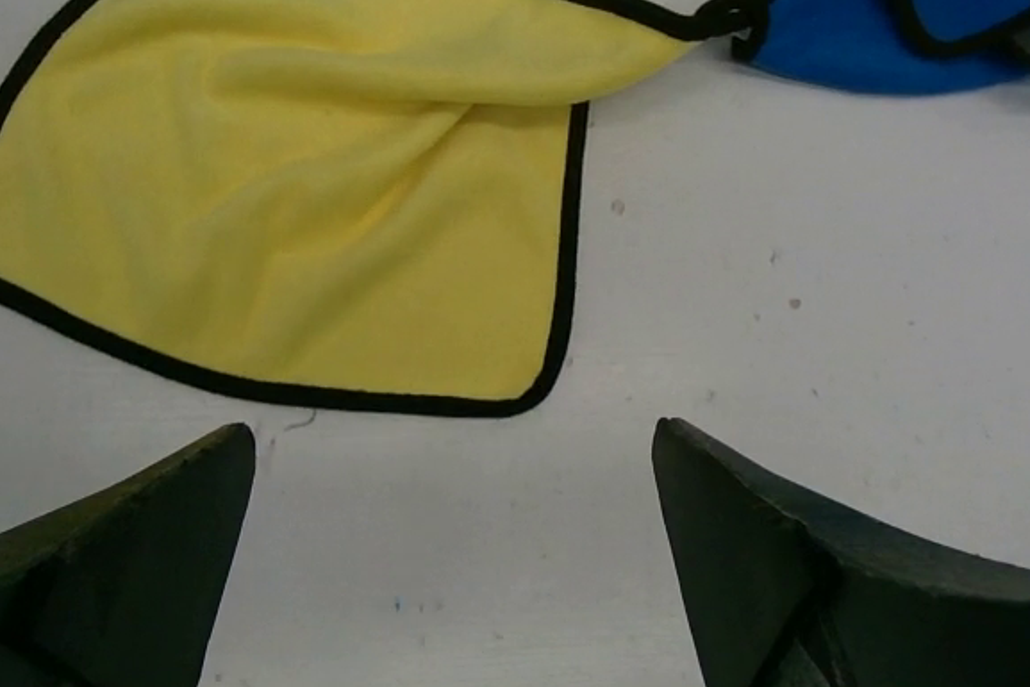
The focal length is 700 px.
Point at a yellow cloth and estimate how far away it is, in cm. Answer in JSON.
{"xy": [274, 172], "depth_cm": 31.0}
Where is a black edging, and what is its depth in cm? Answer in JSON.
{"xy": [714, 24], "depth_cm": 32.9}
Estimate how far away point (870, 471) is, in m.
0.359
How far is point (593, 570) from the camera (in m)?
0.323
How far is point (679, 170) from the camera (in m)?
0.360
